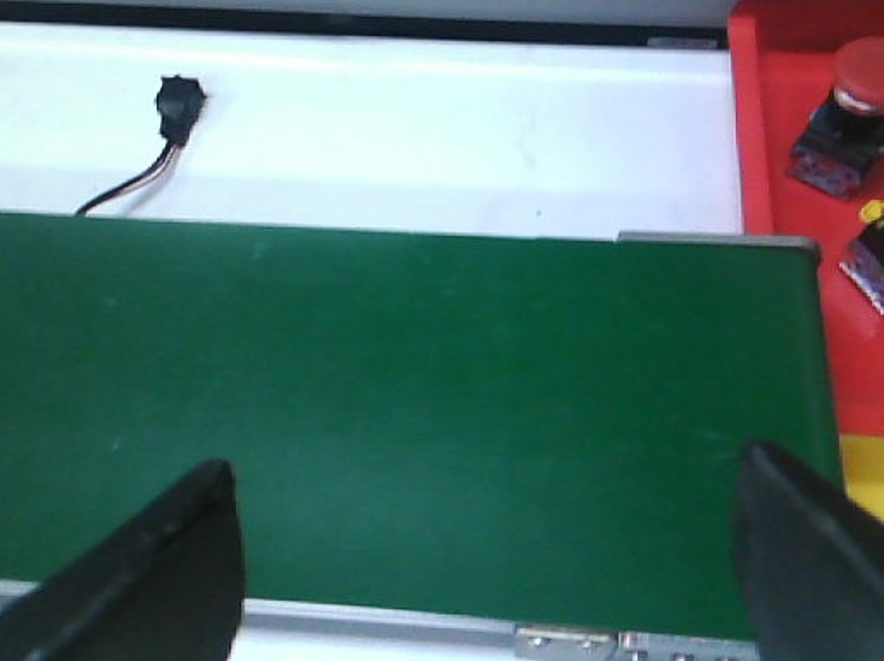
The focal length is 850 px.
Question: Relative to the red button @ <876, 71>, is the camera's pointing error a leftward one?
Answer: yes

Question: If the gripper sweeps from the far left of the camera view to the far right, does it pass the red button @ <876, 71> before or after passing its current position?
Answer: after

